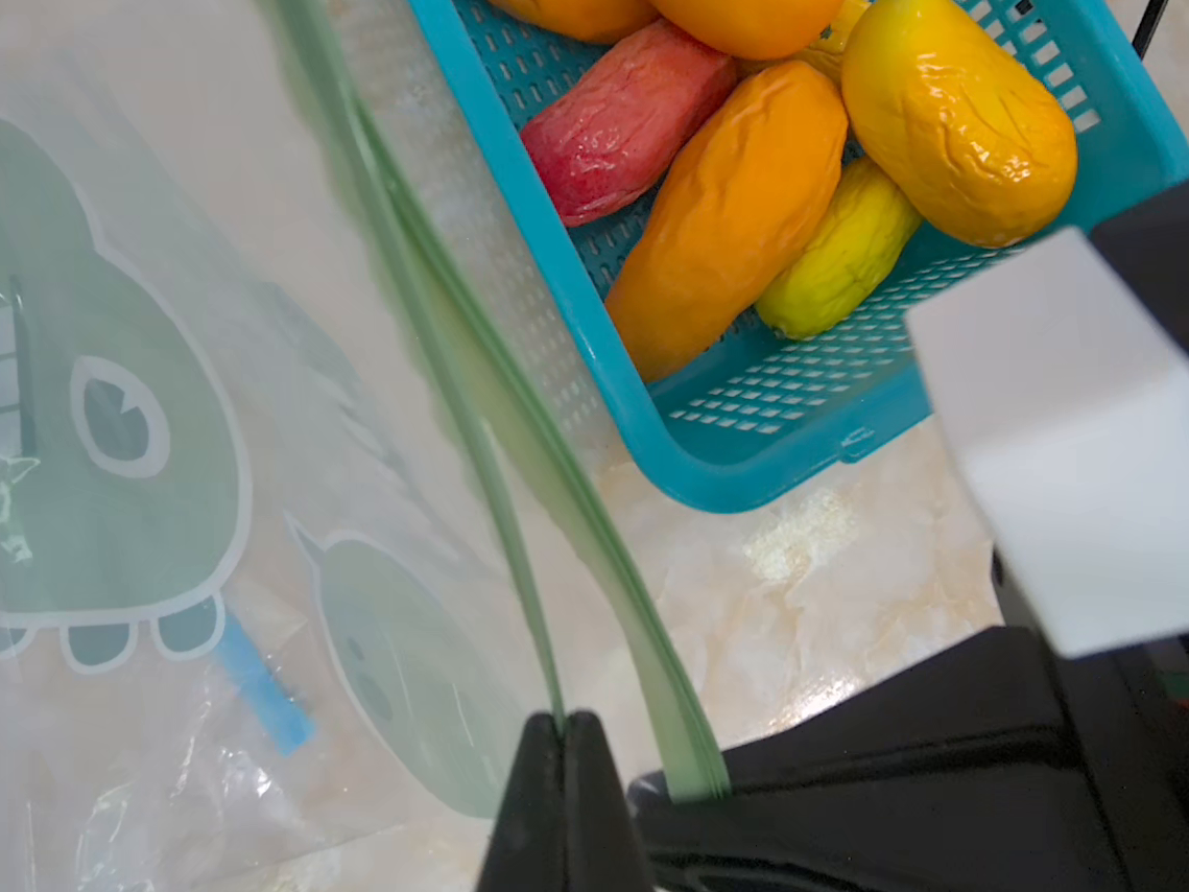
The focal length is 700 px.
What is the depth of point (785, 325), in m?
0.303
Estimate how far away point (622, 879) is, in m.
0.067
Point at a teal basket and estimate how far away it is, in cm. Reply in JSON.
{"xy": [774, 423], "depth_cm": 23.9}
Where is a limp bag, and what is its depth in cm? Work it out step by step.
Location: (223, 654)
Edges: (107, 18), (307, 850)
Apparent span = √((307 - 107)² + (850 - 18)²) = 856 px
Actual span ≈ 32.4 cm
Depth = focal length · actual span / apparent span = 700 · 32.4 / 856 = 26.5 cm
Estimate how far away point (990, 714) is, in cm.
11.3
